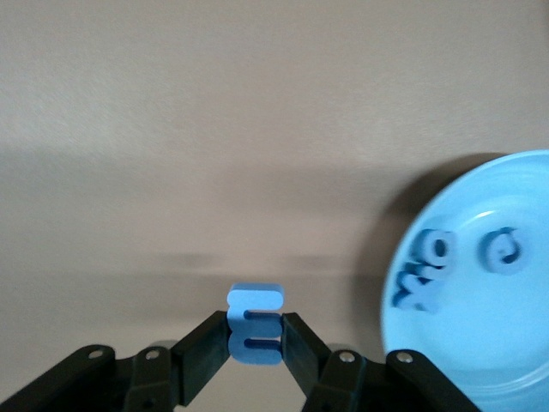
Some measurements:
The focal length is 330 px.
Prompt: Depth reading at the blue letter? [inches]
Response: 5.7 inches.

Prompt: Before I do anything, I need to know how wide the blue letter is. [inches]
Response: 0.9 inches.

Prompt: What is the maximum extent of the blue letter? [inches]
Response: 1.4 inches.

